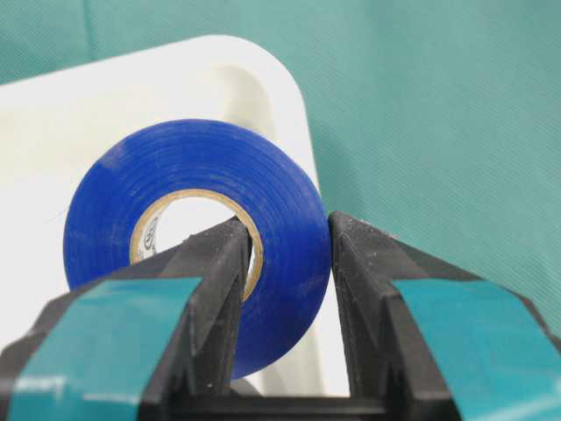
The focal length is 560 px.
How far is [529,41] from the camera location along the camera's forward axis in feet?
0.733

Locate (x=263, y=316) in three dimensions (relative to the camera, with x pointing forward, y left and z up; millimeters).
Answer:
(139, 3, -29)

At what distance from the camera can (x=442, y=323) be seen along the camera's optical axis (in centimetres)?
8.0

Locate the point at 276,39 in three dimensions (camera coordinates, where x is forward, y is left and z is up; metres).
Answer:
(0.246, 0.000, 0.070)

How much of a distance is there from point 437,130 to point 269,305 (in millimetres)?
122

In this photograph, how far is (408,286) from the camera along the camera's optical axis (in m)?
0.097

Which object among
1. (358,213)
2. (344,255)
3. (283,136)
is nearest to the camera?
(344,255)

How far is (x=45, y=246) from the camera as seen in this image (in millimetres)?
255

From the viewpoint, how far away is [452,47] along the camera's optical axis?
229 millimetres

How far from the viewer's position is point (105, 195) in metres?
0.135

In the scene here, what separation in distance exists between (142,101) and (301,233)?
0.114 meters

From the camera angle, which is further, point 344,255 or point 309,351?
point 309,351

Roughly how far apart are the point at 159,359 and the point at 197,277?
0.026 metres

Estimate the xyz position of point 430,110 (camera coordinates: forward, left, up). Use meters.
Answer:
(0.228, -0.062, 0.037)

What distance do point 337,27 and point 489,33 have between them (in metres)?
0.062

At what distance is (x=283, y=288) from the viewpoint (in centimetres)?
13.9

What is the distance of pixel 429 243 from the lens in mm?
222

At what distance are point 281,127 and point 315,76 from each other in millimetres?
54

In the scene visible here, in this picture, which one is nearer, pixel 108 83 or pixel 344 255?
pixel 344 255

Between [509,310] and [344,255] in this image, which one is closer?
[509,310]

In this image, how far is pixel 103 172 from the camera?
0.443ft

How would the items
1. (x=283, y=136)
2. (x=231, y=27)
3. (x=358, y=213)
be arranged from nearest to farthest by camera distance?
(x=283, y=136)
(x=358, y=213)
(x=231, y=27)

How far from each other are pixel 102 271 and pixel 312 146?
122 millimetres
